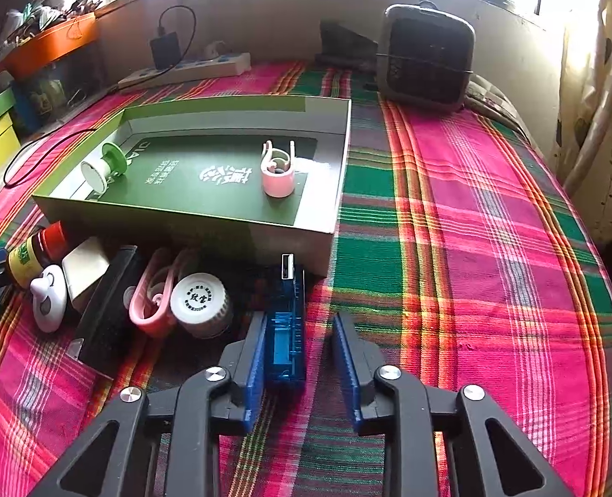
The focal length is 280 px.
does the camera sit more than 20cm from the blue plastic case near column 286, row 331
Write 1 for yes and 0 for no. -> 0
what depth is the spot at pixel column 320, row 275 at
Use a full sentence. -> From where the picture was taken, the spot at pixel column 320, row 275 is about 14.5cm away.
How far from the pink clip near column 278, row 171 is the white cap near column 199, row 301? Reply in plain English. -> Straight-line distance, the white cap near column 199, row 301 to the pink clip near column 278, row 171: 10.7cm.
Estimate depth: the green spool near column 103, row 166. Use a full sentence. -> The distance from the camera to the green spool near column 103, row 166 is 17.9cm.
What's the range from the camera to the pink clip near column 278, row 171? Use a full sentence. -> The distance between the lens and the pink clip near column 278, row 171 is 18.5cm.
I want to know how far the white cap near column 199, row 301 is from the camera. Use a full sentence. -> In this image, the depth of the white cap near column 199, row 301 is roughly 11.5cm.
